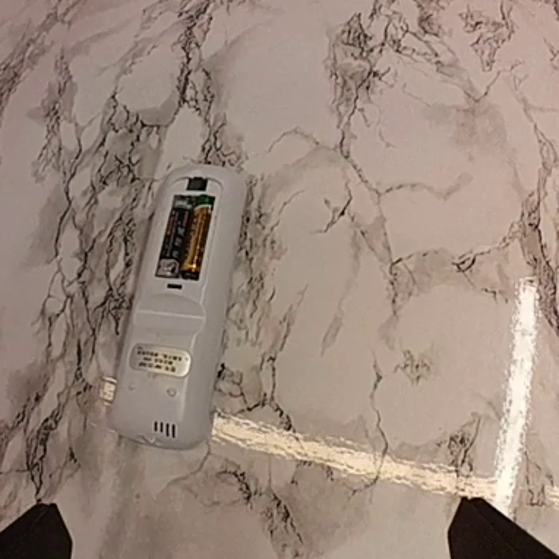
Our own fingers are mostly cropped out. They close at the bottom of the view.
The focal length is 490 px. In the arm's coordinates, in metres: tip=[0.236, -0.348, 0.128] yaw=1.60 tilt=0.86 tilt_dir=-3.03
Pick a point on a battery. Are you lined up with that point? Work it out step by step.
Battery: pixel (193, 255)
Where the gripper would land if lowered vertically: (289, 515)
Gap right in the picture ≈ -0.039 m
Gap up in the picture ≈ 0.117 m
Picture right, in the arm's axes = (cos(yaw), sin(yaw)) = (cos(1.60), sin(1.60)) = (-0.029, 1.000)
Picture up, in the arm's axes = (-sin(yaw), cos(yaw)) = (-1.000, -0.029)
Move = gap right × picture right + gap up × picture up = -0.039 × (-0.029, 1.000) + 0.117 × (-1.000, -0.029) = (-0.116, -0.042) m
Goal = tip + move = (0.236, -0.348) + (-0.116, -0.042) = (0.120, -0.390) m
Distance to move = √((-0.116)² + (-0.042)²) = 0.123 m
Lined up (within 0.02 m)? 0.123 ≥ 0.02, so no
